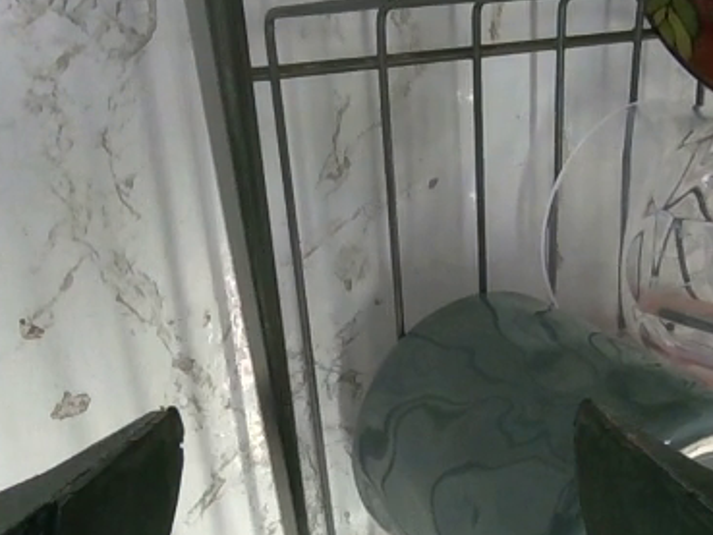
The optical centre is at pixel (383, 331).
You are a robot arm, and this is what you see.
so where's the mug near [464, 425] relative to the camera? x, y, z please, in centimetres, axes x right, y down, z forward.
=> (1.9, 2.3, 18.3)
